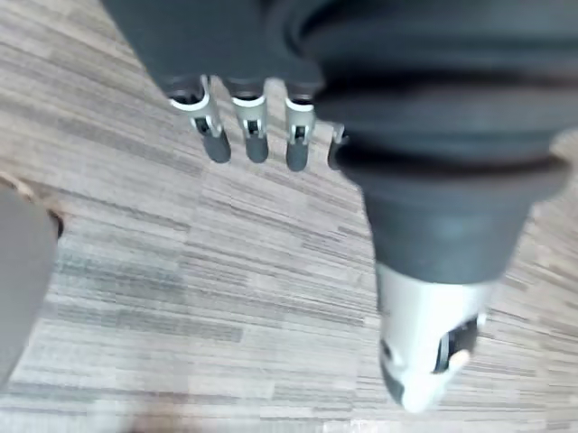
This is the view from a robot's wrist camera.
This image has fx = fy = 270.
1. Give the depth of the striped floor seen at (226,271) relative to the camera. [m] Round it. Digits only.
0.55
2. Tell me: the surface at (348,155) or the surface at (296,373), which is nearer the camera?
surface at (348,155)
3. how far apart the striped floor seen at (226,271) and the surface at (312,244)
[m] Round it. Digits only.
0.21
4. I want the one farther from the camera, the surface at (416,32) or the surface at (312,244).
surface at (312,244)
